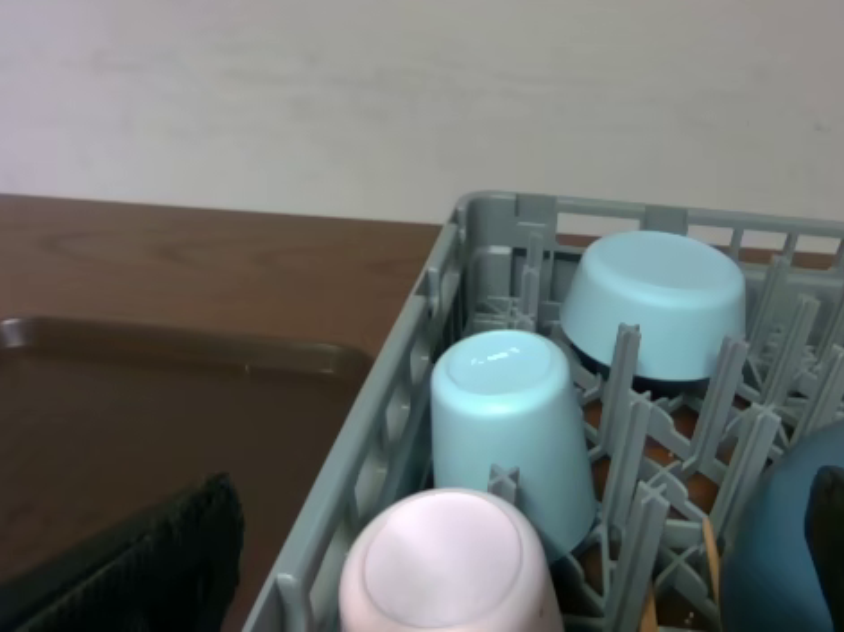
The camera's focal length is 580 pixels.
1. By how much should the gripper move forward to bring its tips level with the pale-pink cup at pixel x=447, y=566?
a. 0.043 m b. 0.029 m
a.
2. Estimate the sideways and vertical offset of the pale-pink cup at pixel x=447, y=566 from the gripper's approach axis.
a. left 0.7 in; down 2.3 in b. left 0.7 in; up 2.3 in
a.
